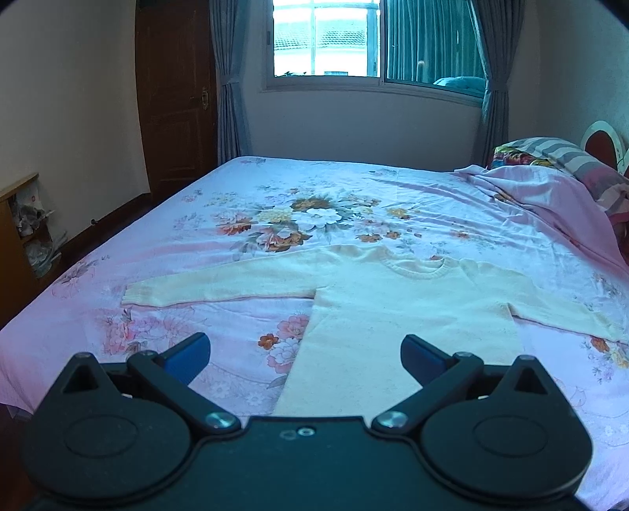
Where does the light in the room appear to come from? Daylight from the window
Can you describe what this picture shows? A black gripper is in front of a bed with a pink floral sheet, on which a pale cream long-sleeved top is laid flat, in a bedroom with a window and a wooden door.
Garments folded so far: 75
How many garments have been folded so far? 75 garments
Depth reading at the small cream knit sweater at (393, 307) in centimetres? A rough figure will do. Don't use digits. forty-eight centimetres
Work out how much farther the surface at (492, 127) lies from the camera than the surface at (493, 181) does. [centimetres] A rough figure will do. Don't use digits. fifty-seven centimetres
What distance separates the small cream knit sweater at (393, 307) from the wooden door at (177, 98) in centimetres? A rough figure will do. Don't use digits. two hundred forty-two centimetres
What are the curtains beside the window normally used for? They are used to block light and give privacy.
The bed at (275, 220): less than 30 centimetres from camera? no
